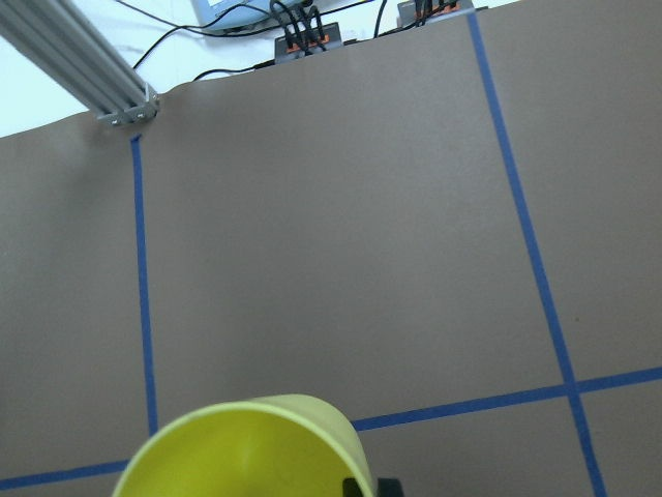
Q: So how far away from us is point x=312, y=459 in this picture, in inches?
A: 6.7
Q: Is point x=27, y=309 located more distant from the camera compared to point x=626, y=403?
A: yes
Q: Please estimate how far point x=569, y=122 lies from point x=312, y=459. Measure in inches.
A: 17.5
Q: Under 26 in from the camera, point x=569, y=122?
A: yes
